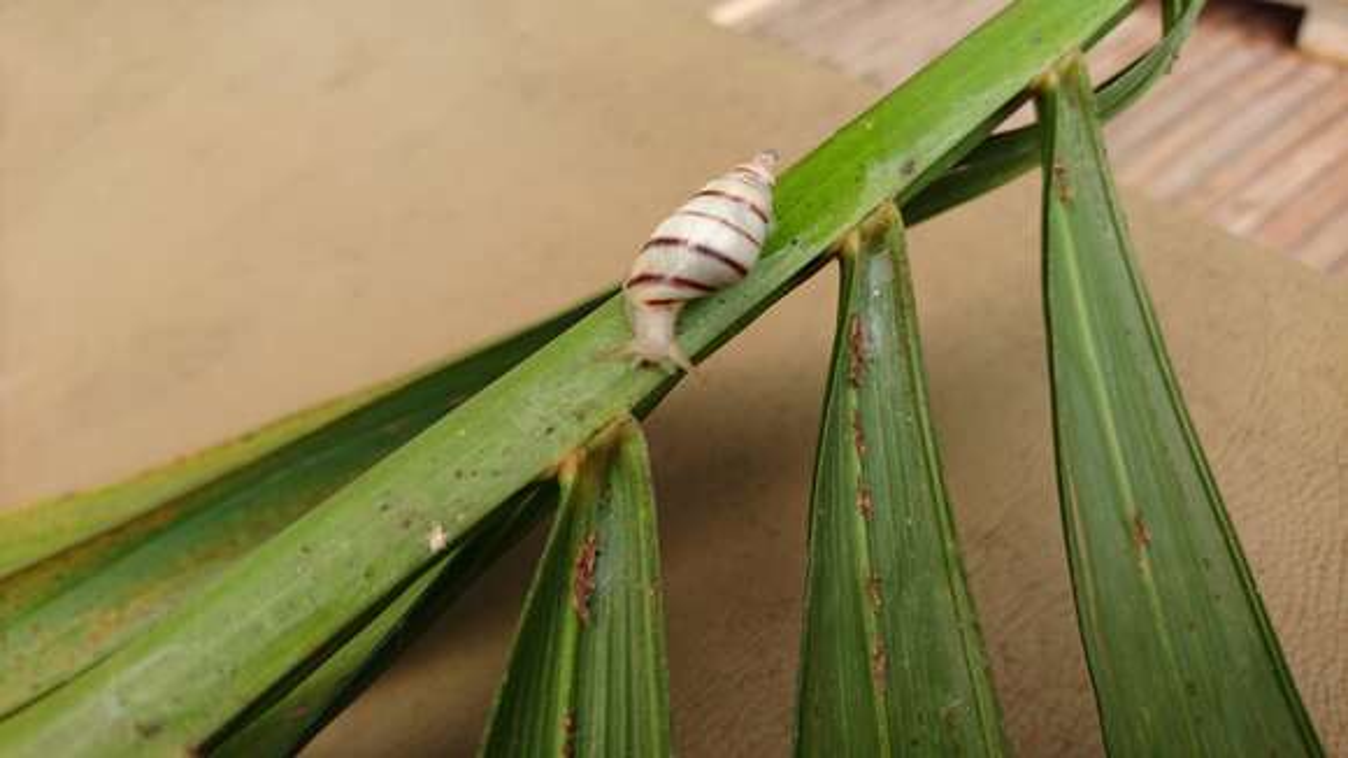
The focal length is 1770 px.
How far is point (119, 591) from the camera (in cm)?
16.9
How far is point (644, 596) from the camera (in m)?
0.147
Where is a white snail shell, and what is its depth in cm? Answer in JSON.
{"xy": [698, 254], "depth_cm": 16.4}
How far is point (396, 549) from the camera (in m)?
0.149
